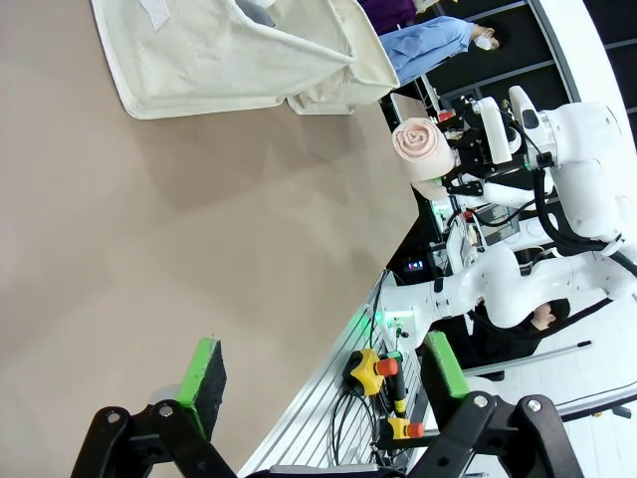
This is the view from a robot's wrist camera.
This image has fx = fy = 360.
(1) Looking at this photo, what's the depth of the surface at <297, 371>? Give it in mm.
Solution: 384 mm
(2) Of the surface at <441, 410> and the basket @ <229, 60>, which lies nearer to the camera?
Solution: The surface at <441, 410>
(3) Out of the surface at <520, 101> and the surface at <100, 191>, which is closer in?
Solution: The surface at <100, 191>
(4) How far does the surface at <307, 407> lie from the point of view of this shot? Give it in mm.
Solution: 613 mm
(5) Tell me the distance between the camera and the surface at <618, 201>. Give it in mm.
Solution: 428 mm
